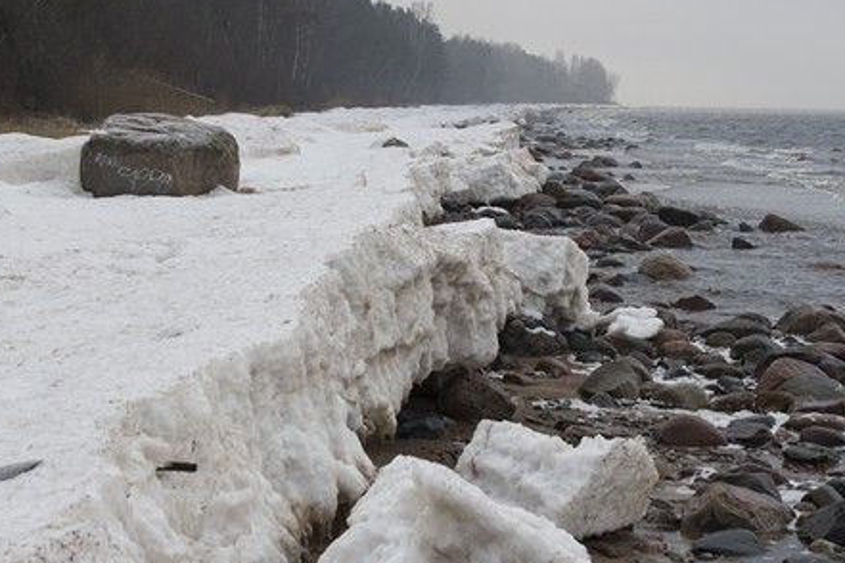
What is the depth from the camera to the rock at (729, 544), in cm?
632.0
